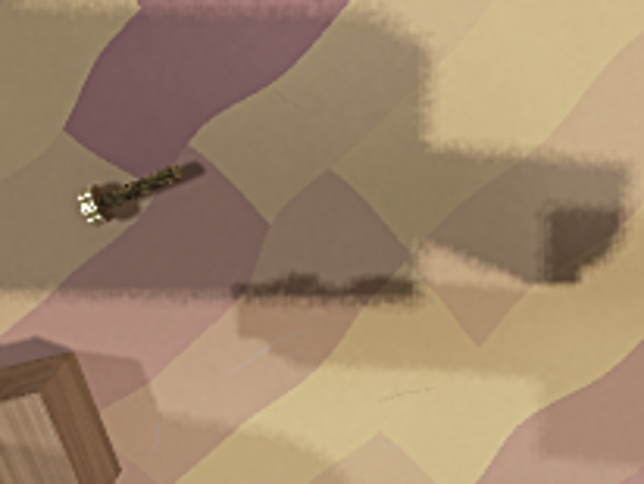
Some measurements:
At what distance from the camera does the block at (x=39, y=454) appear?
170 millimeters.
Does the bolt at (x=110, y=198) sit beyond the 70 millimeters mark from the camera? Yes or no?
Yes.
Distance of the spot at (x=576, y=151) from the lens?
158 millimeters.
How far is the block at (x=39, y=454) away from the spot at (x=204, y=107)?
70 millimeters.
